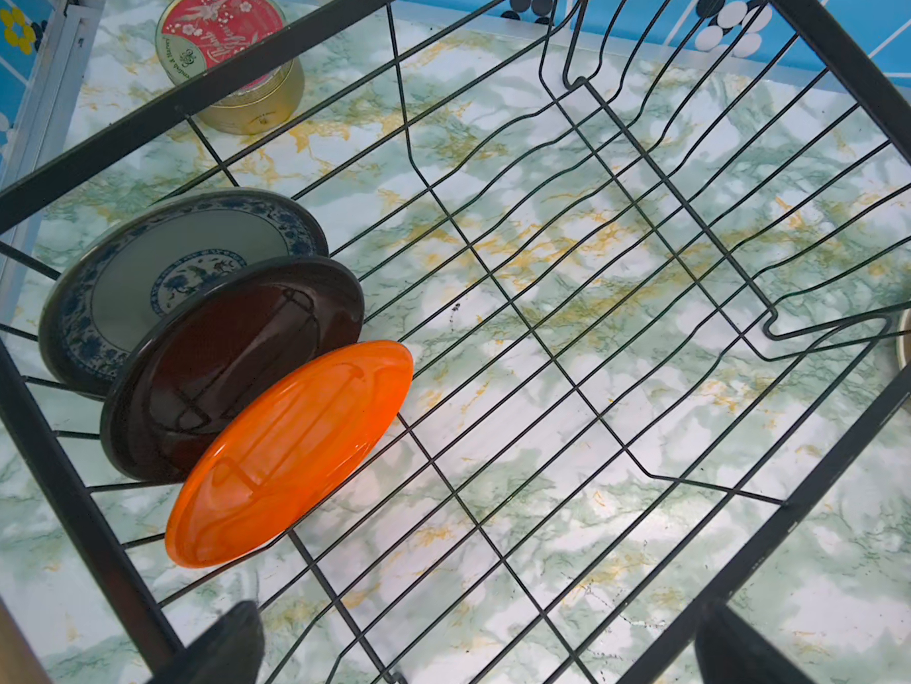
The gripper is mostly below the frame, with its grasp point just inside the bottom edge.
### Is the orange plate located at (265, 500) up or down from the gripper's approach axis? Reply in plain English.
In the gripper frame, pointing straight at the orange plate located at (265, 500) requires the gripper to move down.

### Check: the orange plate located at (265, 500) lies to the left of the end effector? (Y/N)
Y

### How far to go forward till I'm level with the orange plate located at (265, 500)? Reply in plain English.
The remaining forward travel before the fingers are even with the orange plate located at (265, 500) is 5.4 in.

